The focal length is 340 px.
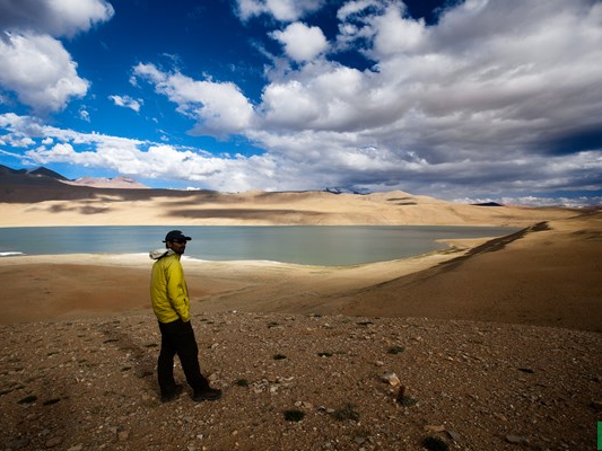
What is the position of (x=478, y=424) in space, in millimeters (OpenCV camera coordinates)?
(2283, 2581, 4445)

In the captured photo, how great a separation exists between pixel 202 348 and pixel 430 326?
5651 millimetres

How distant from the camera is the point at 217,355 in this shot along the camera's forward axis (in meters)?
7.28

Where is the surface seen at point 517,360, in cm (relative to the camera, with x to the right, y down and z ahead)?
(394, 247, 631)

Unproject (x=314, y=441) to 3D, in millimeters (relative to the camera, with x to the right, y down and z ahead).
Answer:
(165, 2714, 4228)

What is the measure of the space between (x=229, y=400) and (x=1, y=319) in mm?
14260

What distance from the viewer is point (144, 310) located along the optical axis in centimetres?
1634

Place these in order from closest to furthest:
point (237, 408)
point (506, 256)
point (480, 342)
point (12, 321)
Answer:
point (237, 408) → point (480, 342) → point (12, 321) → point (506, 256)

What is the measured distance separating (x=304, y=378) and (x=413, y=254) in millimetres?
48565

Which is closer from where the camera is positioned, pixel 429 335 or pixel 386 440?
pixel 386 440

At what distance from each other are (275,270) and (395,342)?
2616cm

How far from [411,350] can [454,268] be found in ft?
35.3

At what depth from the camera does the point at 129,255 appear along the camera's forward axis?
44.6 meters

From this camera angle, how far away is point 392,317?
10.7 m

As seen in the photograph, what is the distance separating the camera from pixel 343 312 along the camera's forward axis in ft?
40.1

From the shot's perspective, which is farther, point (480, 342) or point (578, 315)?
point (578, 315)

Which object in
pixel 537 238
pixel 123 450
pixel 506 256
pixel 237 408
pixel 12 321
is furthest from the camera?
pixel 537 238

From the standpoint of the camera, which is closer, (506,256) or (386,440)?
(386,440)

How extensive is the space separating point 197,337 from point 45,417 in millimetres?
3906

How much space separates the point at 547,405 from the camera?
4.82 metres

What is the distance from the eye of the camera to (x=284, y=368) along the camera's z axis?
6.37 meters

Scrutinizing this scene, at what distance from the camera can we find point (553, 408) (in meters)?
4.72

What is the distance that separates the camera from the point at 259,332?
9.01 meters
